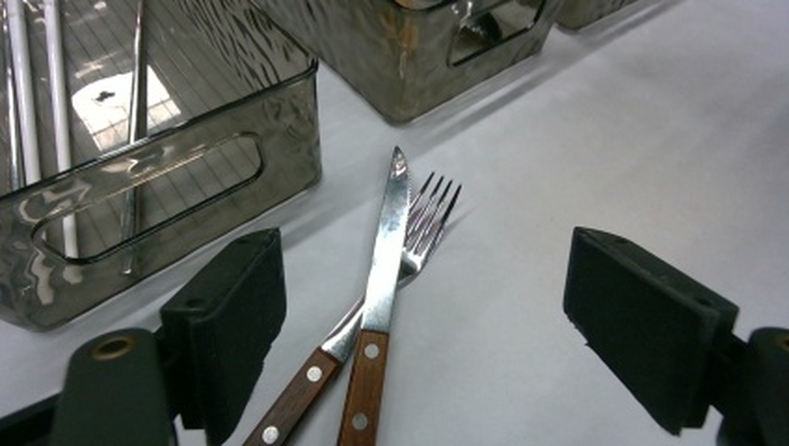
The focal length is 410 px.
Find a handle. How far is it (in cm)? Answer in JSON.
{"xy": [365, 385], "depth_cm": 16.3}
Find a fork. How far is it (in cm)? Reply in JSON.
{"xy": [319, 370], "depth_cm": 16.6}
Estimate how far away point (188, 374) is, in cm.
6.5
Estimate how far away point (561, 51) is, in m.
0.310
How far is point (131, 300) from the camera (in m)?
0.183
